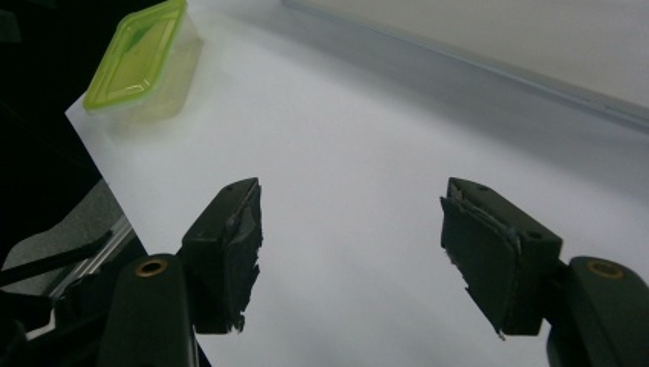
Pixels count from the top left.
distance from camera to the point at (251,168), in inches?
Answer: 11.7 in.
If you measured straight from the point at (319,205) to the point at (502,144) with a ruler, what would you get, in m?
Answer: 0.136 m.
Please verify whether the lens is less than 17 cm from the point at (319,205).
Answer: No.
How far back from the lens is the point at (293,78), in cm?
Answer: 32.7 cm.
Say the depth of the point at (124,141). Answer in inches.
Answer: 15.2 in.
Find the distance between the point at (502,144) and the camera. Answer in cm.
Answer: 22.3 cm.
